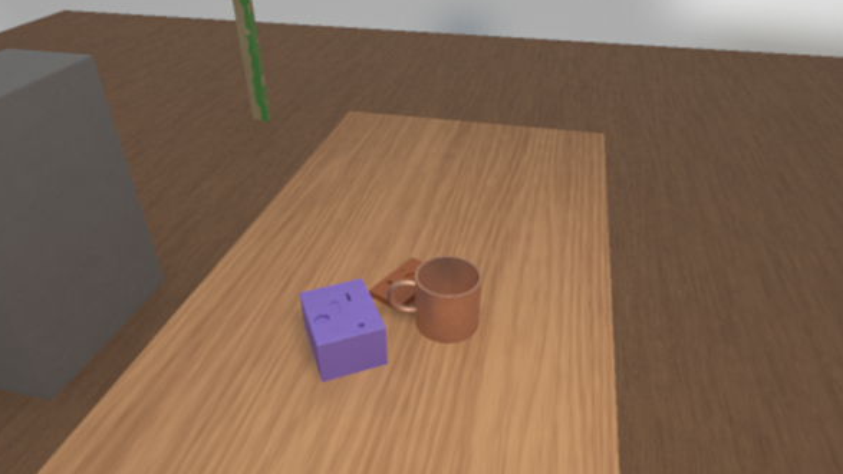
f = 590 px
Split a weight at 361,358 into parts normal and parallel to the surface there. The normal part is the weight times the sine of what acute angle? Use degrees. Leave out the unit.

0

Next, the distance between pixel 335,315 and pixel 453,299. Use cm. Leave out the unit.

14

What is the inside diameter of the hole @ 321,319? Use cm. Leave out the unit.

2

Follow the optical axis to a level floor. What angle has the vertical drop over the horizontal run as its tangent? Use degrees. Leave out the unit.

34

